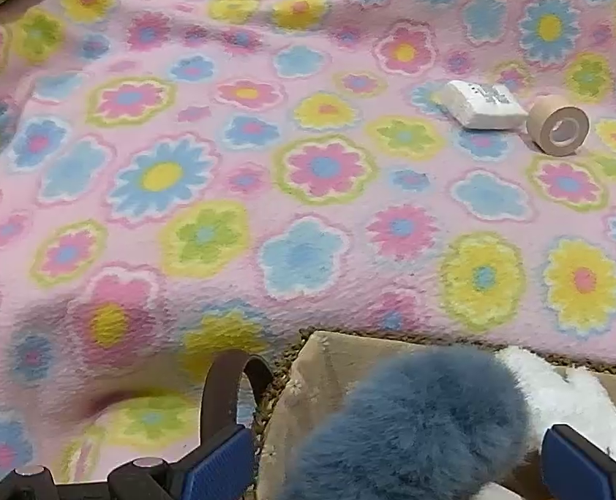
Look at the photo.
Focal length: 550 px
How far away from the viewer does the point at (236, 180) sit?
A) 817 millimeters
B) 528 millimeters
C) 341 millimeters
C

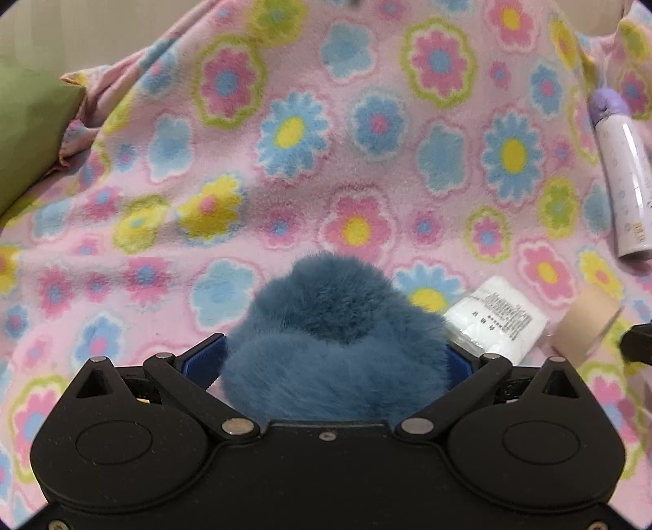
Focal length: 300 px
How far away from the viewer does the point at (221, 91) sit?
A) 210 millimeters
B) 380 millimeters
A

